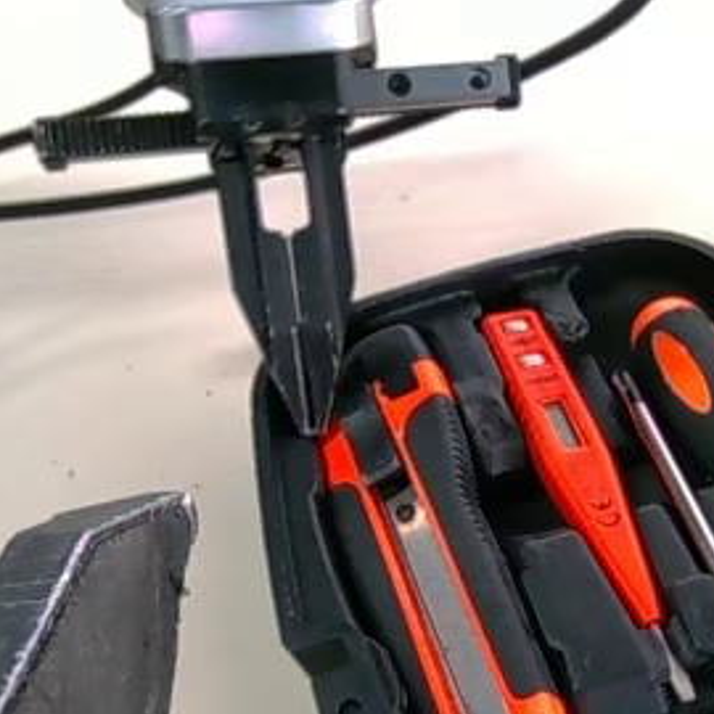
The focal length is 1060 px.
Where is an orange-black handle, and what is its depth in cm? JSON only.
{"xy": [575, 464], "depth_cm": 25.9}
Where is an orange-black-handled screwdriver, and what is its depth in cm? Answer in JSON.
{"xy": [704, 390], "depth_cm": 26.7}
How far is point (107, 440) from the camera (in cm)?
31.2
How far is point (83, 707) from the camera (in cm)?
7.1
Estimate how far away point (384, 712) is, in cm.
22.1
